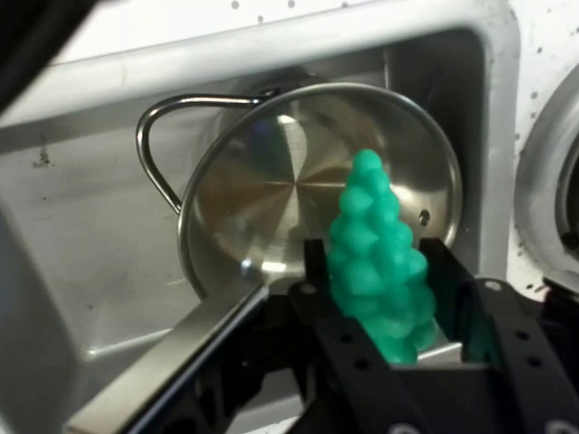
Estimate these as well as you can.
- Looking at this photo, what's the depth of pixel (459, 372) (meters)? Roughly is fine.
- 0.09 m
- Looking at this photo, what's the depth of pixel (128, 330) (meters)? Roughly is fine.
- 0.26 m
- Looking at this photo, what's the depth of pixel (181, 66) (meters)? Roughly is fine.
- 0.14 m
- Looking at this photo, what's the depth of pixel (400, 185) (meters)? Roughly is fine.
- 0.19 m
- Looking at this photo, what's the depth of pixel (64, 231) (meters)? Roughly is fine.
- 0.23 m
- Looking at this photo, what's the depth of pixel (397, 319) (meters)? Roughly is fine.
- 0.14 m
